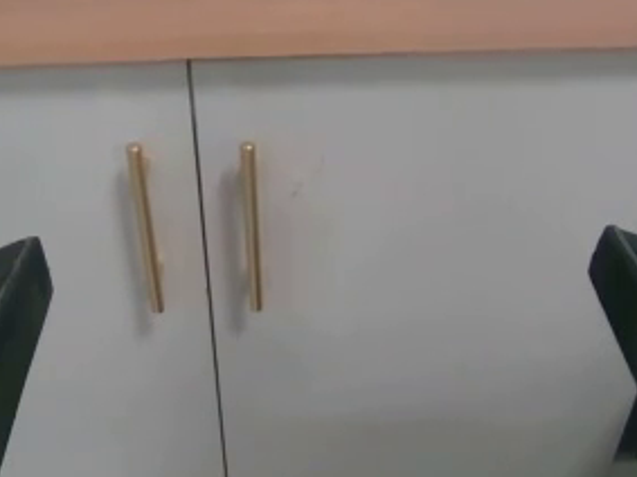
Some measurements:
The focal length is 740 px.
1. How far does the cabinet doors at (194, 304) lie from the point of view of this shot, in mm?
603 mm.
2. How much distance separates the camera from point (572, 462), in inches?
29.5 in.
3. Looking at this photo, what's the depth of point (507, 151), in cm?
55.0 cm.
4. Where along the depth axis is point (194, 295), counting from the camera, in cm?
59.7 cm.
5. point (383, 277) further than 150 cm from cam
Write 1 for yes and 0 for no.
0
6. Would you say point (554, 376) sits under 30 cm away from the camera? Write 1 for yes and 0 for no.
0
